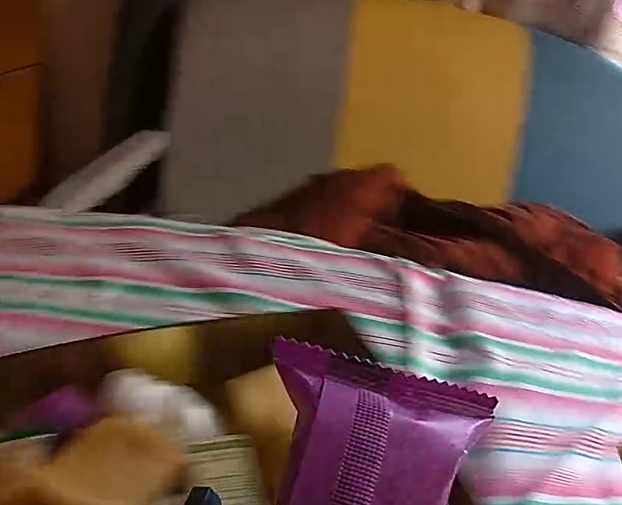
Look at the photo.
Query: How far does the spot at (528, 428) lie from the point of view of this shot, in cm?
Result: Around 32.1 centimetres
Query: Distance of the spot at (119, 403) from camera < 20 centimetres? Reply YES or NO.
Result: NO
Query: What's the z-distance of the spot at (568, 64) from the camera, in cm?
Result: Around 94.4 centimetres
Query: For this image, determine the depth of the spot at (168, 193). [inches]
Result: Around 42.5 inches
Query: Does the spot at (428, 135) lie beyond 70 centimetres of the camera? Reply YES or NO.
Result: YES
